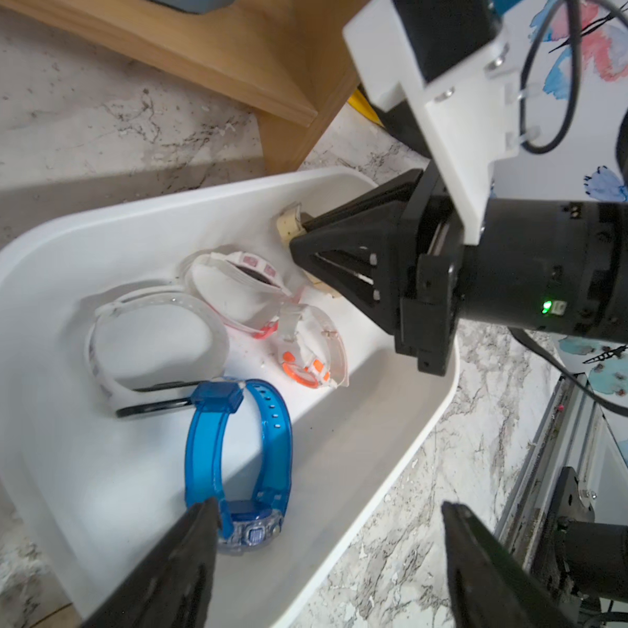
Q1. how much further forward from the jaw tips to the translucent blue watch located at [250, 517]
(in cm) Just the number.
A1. 5

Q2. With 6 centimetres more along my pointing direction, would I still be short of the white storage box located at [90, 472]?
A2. No

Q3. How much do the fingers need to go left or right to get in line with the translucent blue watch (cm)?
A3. 4 left

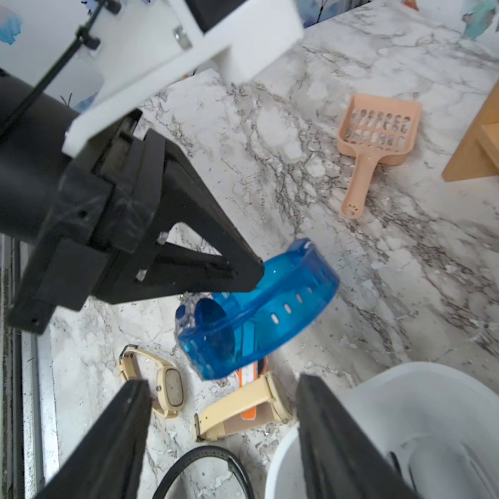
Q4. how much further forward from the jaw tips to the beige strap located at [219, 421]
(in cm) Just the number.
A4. 9

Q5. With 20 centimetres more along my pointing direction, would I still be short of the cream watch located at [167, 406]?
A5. No

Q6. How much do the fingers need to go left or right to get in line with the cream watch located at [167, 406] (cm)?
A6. 4 left

